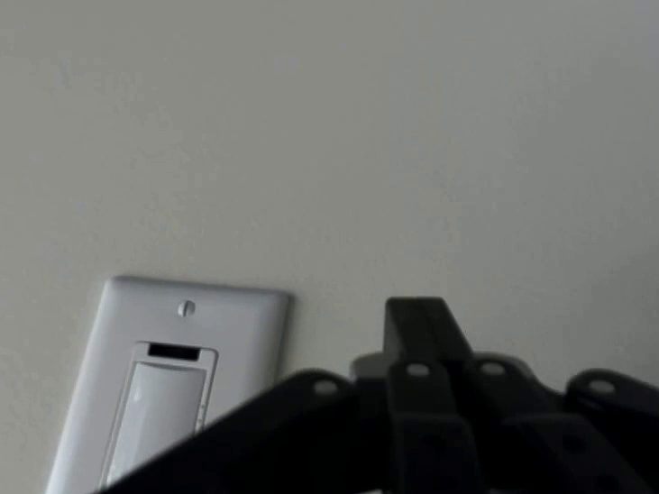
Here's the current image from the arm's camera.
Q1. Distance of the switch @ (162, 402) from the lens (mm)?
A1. 237

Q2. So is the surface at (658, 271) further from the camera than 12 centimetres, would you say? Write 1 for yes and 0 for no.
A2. 1

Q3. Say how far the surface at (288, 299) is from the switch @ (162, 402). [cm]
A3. 6.1

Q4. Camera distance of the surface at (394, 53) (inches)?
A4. 11.8

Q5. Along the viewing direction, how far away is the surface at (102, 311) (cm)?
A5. 25.9

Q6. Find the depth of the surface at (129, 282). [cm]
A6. 26.4

